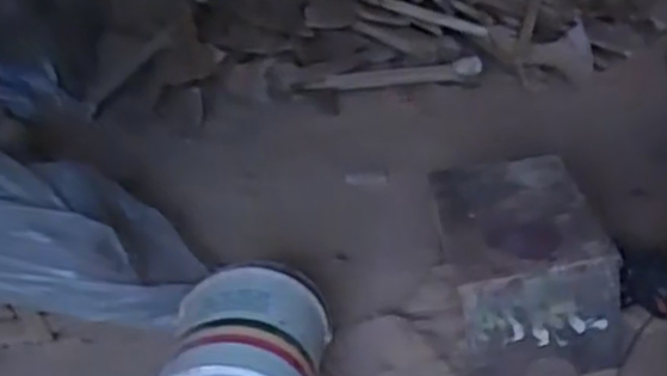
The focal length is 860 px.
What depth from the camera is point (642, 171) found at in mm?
1405

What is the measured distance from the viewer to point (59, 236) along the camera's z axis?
119.9 cm

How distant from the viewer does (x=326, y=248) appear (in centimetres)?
135.7

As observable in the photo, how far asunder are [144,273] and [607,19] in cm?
123.4

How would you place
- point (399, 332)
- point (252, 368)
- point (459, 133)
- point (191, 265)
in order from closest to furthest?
point (252, 368), point (399, 332), point (191, 265), point (459, 133)

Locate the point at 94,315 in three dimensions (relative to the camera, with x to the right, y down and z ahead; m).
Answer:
(-0.321, 0.174, 1.208)

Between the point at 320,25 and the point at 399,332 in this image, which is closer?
the point at 399,332

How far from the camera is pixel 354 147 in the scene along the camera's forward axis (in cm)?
167.0

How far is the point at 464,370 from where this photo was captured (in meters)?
1.07

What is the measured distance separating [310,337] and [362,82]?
841 mm

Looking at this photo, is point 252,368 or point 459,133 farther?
point 459,133

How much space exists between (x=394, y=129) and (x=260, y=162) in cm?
26.9

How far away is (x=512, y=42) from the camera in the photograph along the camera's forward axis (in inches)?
71.63

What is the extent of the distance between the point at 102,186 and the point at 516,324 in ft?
2.25

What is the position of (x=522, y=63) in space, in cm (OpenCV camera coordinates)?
(39.7, -26.2, 177.7)

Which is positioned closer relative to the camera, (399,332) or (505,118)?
(399,332)

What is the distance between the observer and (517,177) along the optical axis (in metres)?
1.18

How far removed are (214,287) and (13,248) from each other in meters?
0.31

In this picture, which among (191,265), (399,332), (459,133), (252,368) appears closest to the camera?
(252,368)

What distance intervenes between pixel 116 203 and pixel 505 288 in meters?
0.66

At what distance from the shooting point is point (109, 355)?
125.1 cm

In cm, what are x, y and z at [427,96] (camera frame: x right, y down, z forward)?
(19.5, -18.9, 175.2)

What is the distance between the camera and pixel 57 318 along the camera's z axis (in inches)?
49.43
